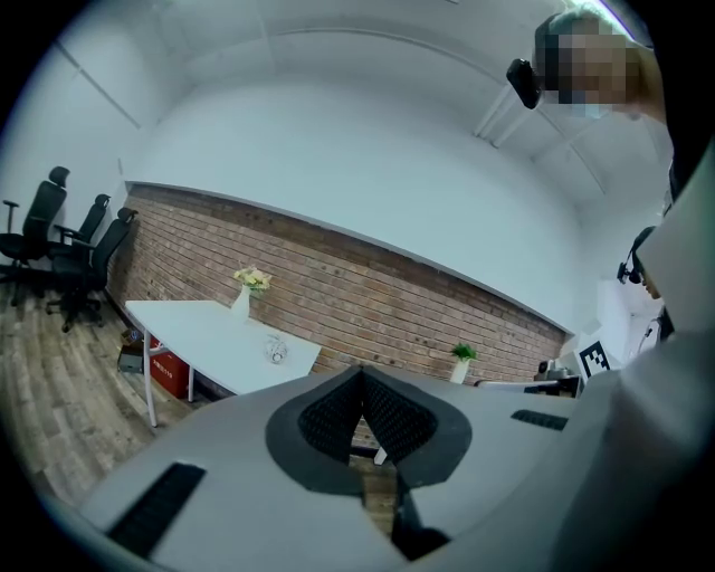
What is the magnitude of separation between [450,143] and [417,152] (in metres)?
0.336

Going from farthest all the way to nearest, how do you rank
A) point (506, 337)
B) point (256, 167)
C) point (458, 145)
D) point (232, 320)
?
1. point (506, 337)
2. point (458, 145)
3. point (256, 167)
4. point (232, 320)

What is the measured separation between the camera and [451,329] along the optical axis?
3.330 feet

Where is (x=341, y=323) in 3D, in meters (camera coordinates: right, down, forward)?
(-0.104, 0.230, 0.971)

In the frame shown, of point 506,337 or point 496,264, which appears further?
point 506,337

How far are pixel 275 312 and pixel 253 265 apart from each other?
0.333 m

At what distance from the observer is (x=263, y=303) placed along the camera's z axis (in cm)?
94.7

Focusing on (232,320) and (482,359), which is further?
(482,359)

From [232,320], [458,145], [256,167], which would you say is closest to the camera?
[232,320]

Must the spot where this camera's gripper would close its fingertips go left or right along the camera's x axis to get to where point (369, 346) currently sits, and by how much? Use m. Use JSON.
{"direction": "right", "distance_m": 0.052}

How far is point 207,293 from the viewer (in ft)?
3.026

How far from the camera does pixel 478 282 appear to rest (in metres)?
0.916

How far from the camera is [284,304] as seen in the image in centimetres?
95.6

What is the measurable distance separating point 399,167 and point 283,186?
717mm

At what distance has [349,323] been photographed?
0.974m

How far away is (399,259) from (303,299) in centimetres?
63.1

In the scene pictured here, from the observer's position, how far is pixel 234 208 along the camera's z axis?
97.6cm

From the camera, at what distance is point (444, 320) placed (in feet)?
3.333

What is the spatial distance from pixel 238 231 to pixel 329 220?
657 mm

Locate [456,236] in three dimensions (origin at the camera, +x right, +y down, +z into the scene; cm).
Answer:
(58.3, -28.9, 91.2)

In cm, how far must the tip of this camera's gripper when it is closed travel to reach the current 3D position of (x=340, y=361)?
94.2

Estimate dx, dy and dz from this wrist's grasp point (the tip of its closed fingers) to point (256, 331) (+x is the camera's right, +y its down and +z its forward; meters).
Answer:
(-0.547, 0.194, 0.680)

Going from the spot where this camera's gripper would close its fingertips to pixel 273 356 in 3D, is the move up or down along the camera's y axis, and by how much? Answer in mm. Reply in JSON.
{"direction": "down", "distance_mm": 216}

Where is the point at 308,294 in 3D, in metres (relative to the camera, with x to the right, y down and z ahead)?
(-0.296, 0.060, 0.972)

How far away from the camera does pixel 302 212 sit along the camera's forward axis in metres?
0.862

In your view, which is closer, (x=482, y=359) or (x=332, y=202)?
(x=332, y=202)

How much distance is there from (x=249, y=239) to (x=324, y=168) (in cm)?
65.5
